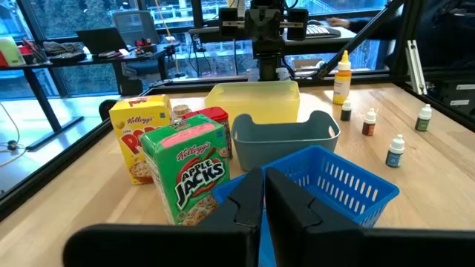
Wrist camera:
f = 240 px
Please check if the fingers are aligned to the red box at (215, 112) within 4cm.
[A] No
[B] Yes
A
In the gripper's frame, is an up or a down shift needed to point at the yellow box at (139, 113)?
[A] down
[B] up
A
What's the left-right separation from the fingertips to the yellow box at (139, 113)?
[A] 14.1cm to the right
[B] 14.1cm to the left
B
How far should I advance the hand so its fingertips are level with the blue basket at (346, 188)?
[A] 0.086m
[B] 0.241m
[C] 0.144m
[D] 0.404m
C
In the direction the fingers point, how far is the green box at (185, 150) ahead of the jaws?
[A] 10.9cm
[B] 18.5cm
A
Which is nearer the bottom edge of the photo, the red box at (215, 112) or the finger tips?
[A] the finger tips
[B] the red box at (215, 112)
A
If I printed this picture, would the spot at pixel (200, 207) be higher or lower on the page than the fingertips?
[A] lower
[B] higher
A
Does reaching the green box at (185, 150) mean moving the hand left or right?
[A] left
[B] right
A
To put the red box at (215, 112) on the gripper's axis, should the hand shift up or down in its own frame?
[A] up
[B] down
B
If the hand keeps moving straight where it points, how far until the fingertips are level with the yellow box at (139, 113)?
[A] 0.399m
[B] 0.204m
B
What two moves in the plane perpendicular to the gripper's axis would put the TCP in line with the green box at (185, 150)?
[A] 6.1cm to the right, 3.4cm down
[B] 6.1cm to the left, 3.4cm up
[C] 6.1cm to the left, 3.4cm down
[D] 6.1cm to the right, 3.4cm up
C
